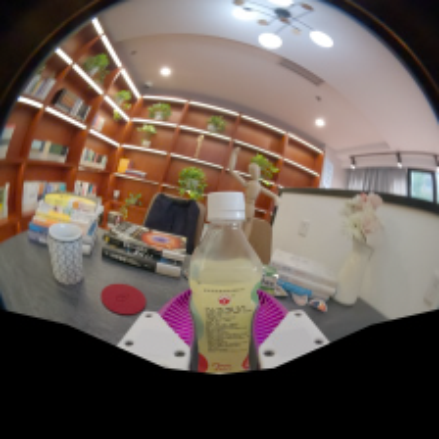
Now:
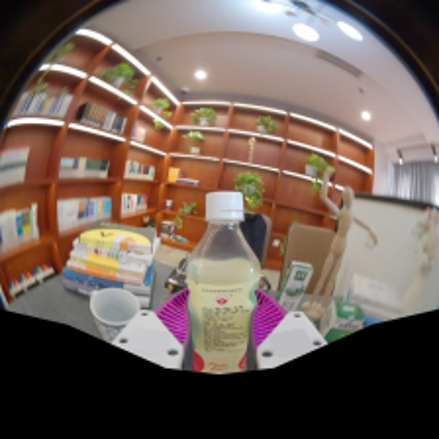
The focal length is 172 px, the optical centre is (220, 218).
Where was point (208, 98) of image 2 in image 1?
[167, 95]
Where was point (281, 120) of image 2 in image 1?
[231, 121]
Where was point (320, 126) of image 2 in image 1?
[269, 129]
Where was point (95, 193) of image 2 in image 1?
[53, 177]
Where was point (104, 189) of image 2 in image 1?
[61, 174]
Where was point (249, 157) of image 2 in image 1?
[196, 153]
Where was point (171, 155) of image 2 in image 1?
[123, 147]
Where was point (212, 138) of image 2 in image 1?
[164, 132]
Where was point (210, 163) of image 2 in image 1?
[158, 157]
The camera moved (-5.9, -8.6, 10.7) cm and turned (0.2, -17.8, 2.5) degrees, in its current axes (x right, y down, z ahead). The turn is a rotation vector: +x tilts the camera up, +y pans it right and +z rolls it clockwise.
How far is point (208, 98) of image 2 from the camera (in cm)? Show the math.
Same point in image 1: (167, 95)
Lens distortion: too large to triangulate
Depth ~ 204.5 cm
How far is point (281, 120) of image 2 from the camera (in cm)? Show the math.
Same point in image 1: (231, 121)
Lens distortion: too large to triangulate
Depth ~ 205.0 cm
